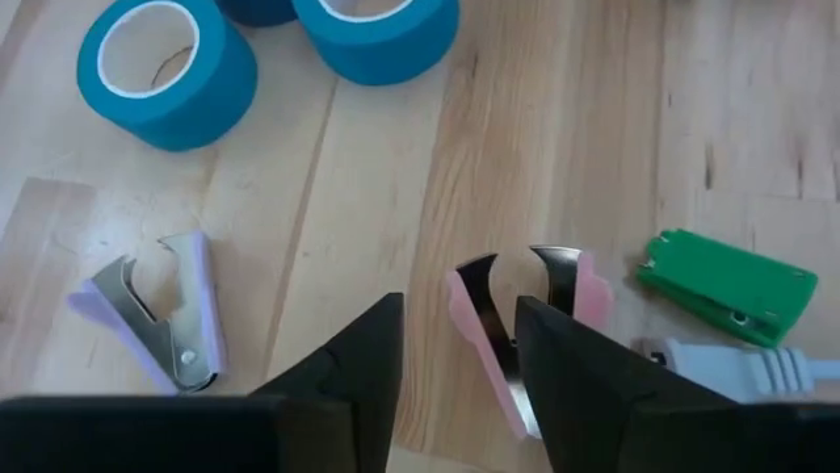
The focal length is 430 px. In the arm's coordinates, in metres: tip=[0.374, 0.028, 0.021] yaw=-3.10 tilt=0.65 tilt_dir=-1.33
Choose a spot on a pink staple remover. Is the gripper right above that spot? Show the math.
Pink staple remover: at (579, 293)
Where the gripper would land: (466, 319)
Error right in the image ≈ 0.034 m
Error up in the image ≈ 0.008 m
Image right, in the arm's axes = (cos(yaw), sin(yaw)) = (cos(-3.10), sin(-3.10)) = (-0.999, -0.042)
Image up, in the arm's axes = (-sin(yaw), cos(yaw)) = (0.042, -0.999)
Move = error right * image right + error up * image up = 0.034 * (-0.999, -0.042) + 0.008 * (0.042, -0.999) = (-0.034, -0.009) m
New position = tip + move = (0.374, 0.028) + (-0.034, -0.009) = (0.340, 0.019) m
Distance to move = sqrt((-0.034)^2 + (-0.009)^2) = 0.035 m
Lined up (within 0.02 m)? 0.035 >= 0.02, so no
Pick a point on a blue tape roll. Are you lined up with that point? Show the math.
Blue tape roll: at (181, 112)
Where the gripper would land: (466, 319)
Error right in the image ≈ -0.102 m
Error up in the image ≈ 0.075 m
Image right, in the arm's axes = (cos(yaw), sin(yaw)) = (cos(-3.10), sin(-3.10)) = (-0.999, -0.042)
Image up, in the arm's axes = (-sin(yaw), cos(yaw)) = (0.042, -0.999)
Move = error right * image right + error up * image up = -0.102 * (-0.999, -0.042) + 0.075 * (0.042, -0.999) = (0.105, -0.071) m
New position = tip + move = (0.374, 0.028) + (0.105, -0.071) = (0.479, -0.043) m
Distance to move = sqrt(0.105^2 + (-0.071)^2) = 0.127 m
Lined up (within 0.02 m)? 0.127 >= 0.02, so no
